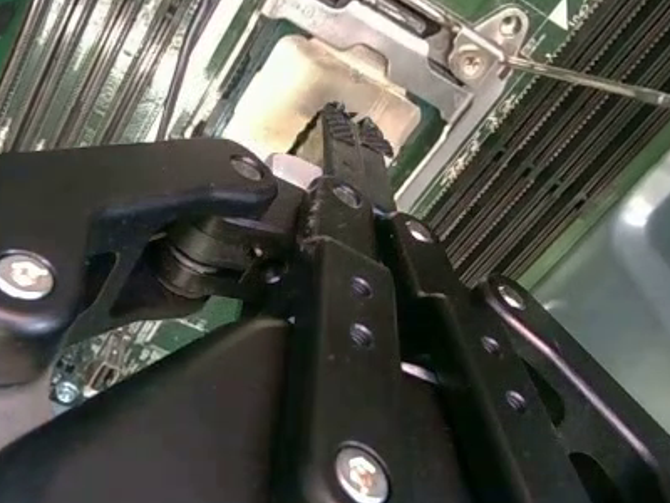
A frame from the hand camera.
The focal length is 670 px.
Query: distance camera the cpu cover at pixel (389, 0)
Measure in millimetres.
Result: about 157 mm
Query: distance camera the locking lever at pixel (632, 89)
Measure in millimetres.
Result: about 176 mm
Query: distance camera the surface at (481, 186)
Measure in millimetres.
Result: about 192 mm
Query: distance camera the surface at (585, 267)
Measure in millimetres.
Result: about 204 mm
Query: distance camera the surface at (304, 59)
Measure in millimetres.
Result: about 161 mm
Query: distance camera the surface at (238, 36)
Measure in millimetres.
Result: about 160 mm
